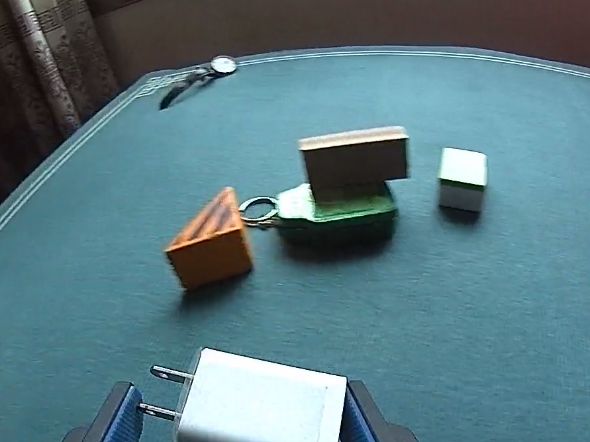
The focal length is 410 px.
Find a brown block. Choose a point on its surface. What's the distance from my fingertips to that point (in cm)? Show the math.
Where the fingertips would meet: at (246, 394), depth: about 12.9 cm
Brown block: at (212, 249), depth: about 20.8 cm
Forward = object depth - fingertip depth = 20.8 - 12.9 = 7.9 cm
Right of the fingertips: about -1.7 cm
Down from the fingertips: about -5.3 cm
Straight-line distance = sqrt(forward^2 + right^2 + down^2) = sqrt(7.9^2 + (-1.7)^2 + (-5.3)^2) = 9.7 cm
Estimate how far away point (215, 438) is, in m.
0.101
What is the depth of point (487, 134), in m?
0.261
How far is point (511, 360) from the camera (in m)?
0.148
